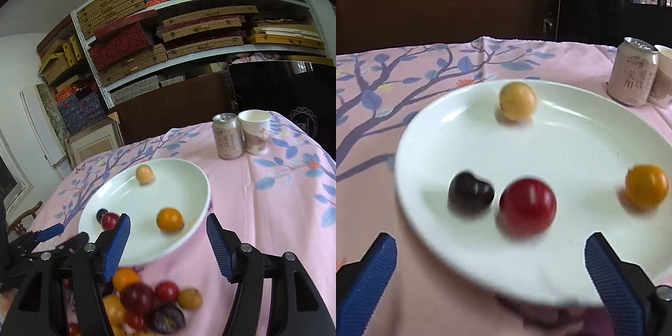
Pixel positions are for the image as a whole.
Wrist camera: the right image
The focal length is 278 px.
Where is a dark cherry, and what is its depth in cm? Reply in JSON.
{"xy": [471, 192], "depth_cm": 18.7}
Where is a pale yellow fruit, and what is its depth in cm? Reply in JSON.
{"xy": [517, 101], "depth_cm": 27.1}
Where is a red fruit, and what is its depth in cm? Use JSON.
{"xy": [527, 206], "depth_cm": 17.1}
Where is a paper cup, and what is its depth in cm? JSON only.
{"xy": [671, 73], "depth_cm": 32.3}
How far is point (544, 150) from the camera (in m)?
0.26
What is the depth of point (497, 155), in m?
0.25
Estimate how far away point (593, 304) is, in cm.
12.3
